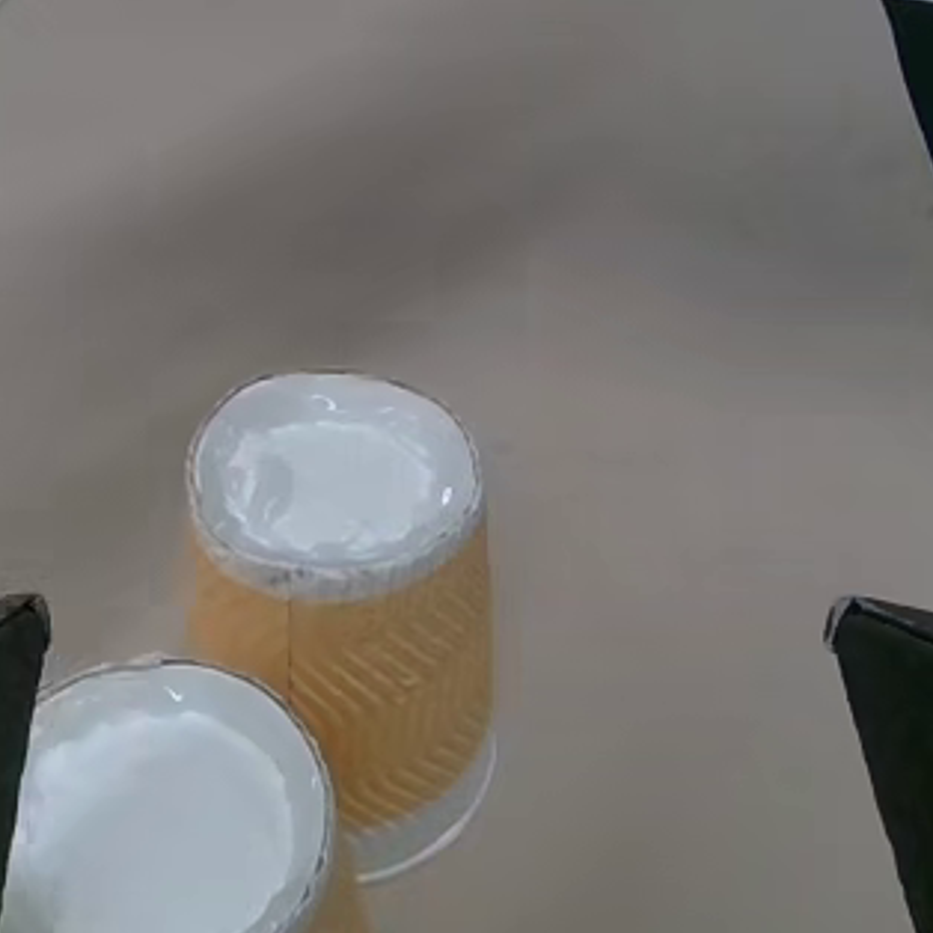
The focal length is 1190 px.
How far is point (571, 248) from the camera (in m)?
0.391
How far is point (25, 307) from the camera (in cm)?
37.1
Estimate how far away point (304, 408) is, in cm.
21.2
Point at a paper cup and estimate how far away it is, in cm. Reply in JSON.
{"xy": [334, 485], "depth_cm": 20.2}
